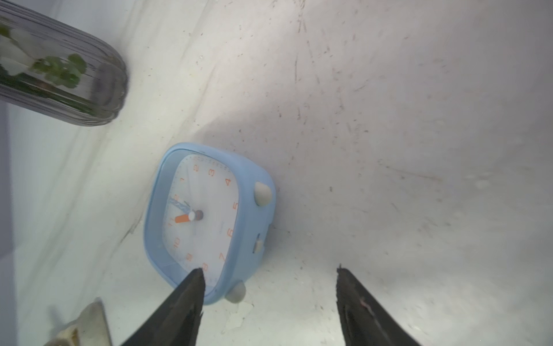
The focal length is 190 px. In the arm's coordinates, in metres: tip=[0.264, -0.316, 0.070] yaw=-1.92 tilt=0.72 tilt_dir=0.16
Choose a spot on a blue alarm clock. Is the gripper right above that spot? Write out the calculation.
Blue alarm clock: pixel (210, 213)
Spot straight below the gripper: (299, 254)
Gap right in the picture: about -0.051 m
Gap up in the picture: about 0.028 m
Picture right, in the arm's axes = (cos(yaw), sin(yaw)) = (cos(-1.92), sin(-1.92)) = (-0.342, -0.940)
Picture up, in the arm's axes = (-sin(yaw), cos(yaw)) = (0.940, -0.342)
Move = gap right * picture right + gap up * picture up = -0.051 * (-0.342, -0.940) + 0.028 * (0.940, -0.342) = (0.044, 0.038) m
Goal = tip + move = (0.264, -0.316) + (0.044, 0.038) = (0.308, -0.278) m
Length of the move = sqrt(0.044^2 + 0.038^2) = 0.058 m
Lined up (within 0.02 m)? 0.058 >= 0.02, so no
